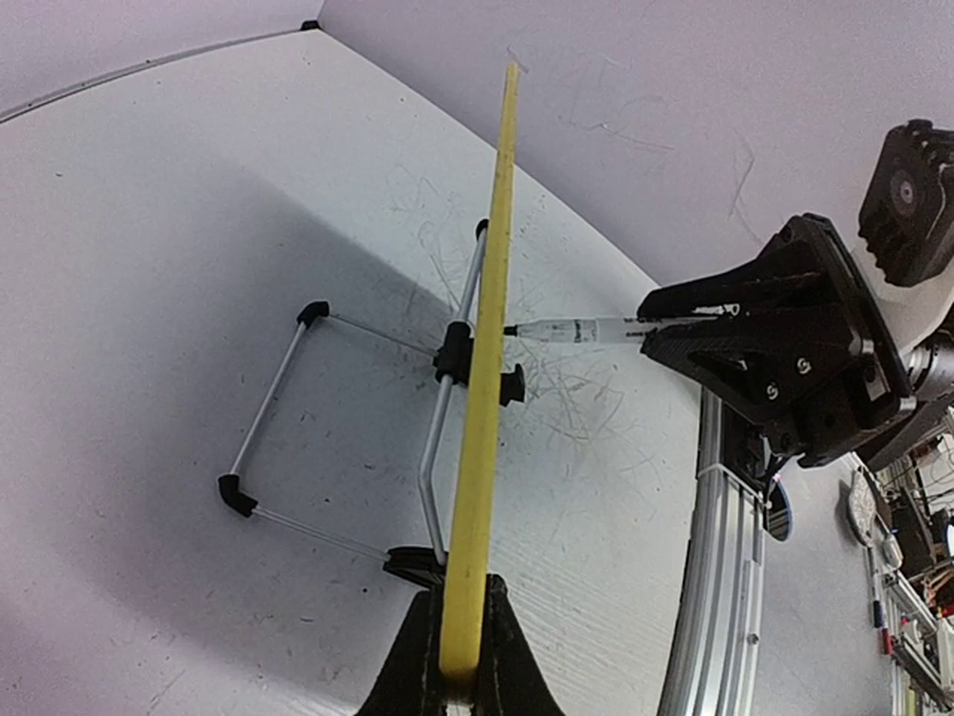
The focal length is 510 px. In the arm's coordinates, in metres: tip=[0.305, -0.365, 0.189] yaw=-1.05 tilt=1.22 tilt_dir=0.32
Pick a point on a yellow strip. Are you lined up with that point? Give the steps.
Yellow strip: pixel (468, 555)
Where the gripper would land, going straight down: (290, 661)
Error right in the picture ≈ -0.013 m (measured parallel to the ground, though from here the point appears right of the landing spot)
Error up in the picture ≈ 0.001 m
Picture right, in the arm's axes = (cos(yaw), sin(yaw)) = (cos(-1.05), sin(-1.05)) = (0.498, -0.867)
Picture up, in the arm's axes = (-sin(yaw), cos(yaw)) = (0.867, 0.498)
Move = error right * picture right + error up * picture up = -0.013 * (0.498, -0.867) + 0.001 * (0.867, 0.498) = (-0.006, 0.012) m
New position = tip + move = (0.305, -0.365) + (-0.006, 0.012) = (0.299, -0.353) m
Distance to move = sqrt((-0.006)^2 + 0.012^2) = 0.013 m
Lined up (within 0.02 m)? 0.013 < 0.02, so yes
